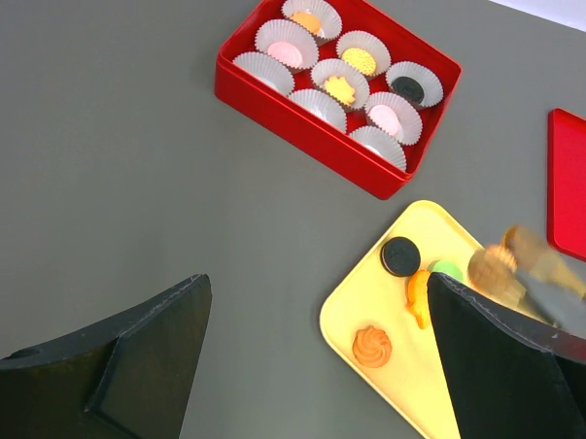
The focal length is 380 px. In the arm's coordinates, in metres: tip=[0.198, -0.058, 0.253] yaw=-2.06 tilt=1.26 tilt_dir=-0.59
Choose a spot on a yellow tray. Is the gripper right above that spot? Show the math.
Yellow tray: pixel (370, 296)
Going straight down, the gripper lands at: (248, 340)
Offset right in the picture ≈ 0.128 m
Offset up in the picture ≈ 0.049 m
Picture right, in the arm's axes = (cos(yaw), sin(yaw)) = (cos(-2.06), sin(-2.06)) = (-0.470, -0.883)
Picture up, in the arm's axes = (-sin(yaw), cos(yaw)) = (0.883, -0.470)
Move = offset right · picture right + offset up · picture up = 0.128 · (-0.470, -0.883) + 0.049 · (0.883, -0.470) = (-0.017, -0.136) m
New position = tip + move = (0.198, -0.058) + (-0.017, -0.136) = (0.181, -0.194) m
Length of the move = √((-0.017)² + (-0.136)²) = 0.137 m
Lined up (within 0.02 m)? 0.137 ≥ 0.02, so no
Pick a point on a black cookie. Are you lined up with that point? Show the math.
Black cookie: pixel (400, 256)
Going straight down, the gripper lands at: (248, 340)
Offset right in the picture ≈ 0.163 m
Offset up in the picture ≈ 0.094 m
Picture right, in the arm's axes = (cos(yaw), sin(yaw)) = (cos(-2.06), sin(-2.06)) = (-0.470, -0.883)
Picture up, in the arm's axes = (-sin(yaw), cos(yaw)) = (0.883, -0.470)
Move = offset right · picture right + offset up · picture up = 0.163 · (-0.470, -0.883) + 0.094 · (0.883, -0.470) = (0.006, -0.188) m
New position = tip + move = (0.198, -0.058) + (0.006, -0.188) = (0.204, -0.246) m
Length of the move = √(0.006² + (-0.188)²) = 0.188 m
Lined up (within 0.02 m)? 0.188 ≥ 0.02, so no
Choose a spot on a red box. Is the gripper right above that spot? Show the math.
Red box: pixel (245, 92)
Going straight down, the gripper lands at: (248, 340)
Offset right in the picture ≈ -0.024 m
Offset up in the picture ≈ 0.253 m
Picture right, in the arm's axes = (cos(yaw), sin(yaw)) = (cos(-2.06), sin(-2.06)) = (-0.470, -0.883)
Picture up, in the arm's axes = (-sin(yaw), cos(yaw)) = (0.883, -0.470)
Move = offset right · picture right + offset up · picture up = -0.024 · (-0.470, -0.883) + 0.253 · (0.883, -0.470) = (0.235, -0.098) m
New position = tip + move = (0.198, -0.058) + (0.235, -0.098) = (0.433, -0.156) m
Length of the move = √(0.235² + (-0.098)²) = 0.255 m
Lined up (within 0.02 m)? 0.255 ≥ 0.02, so no
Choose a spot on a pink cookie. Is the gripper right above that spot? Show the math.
Pink cookie: pixel (282, 50)
Going straight down, the gripper lands at: (248, 340)
Offset right in the picture ≈ 0.018 m
Offset up in the picture ≈ 0.346 m
Picture right, in the arm's axes = (cos(yaw), sin(yaw)) = (cos(-2.06), sin(-2.06)) = (-0.470, -0.883)
Picture up, in the arm's axes = (-sin(yaw), cos(yaw)) = (0.883, -0.470)
Move = offset right · picture right + offset up · picture up = 0.018 · (-0.470, -0.883) + 0.346 · (0.883, -0.470) = (0.297, -0.179) m
New position = tip + move = (0.198, -0.058) + (0.297, -0.179) = (0.495, -0.237) m
Length of the move = √(0.297² + (-0.179)²) = 0.347 m
Lined up (within 0.02 m)? 0.347 ≥ 0.02, so no
